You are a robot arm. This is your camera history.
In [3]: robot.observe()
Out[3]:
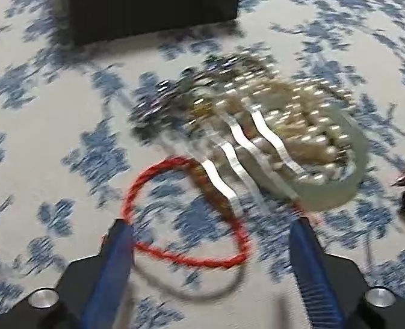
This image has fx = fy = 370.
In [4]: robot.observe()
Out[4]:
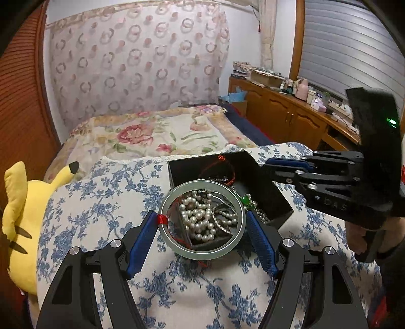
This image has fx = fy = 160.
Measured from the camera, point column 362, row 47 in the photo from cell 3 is 10 inches away.
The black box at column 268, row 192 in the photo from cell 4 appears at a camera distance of 8 inches.
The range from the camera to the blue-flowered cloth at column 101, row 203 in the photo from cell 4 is 8 inches.
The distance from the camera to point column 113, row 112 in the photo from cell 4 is 64 inches.
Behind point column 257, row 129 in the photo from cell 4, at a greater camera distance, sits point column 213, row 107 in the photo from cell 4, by 10 inches.
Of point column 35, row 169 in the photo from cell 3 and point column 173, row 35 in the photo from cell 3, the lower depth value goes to point column 35, row 169 in the photo from cell 3.
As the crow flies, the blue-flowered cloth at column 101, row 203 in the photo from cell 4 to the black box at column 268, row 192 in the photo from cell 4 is 10 inches.
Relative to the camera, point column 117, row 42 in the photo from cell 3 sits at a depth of 9 inches.
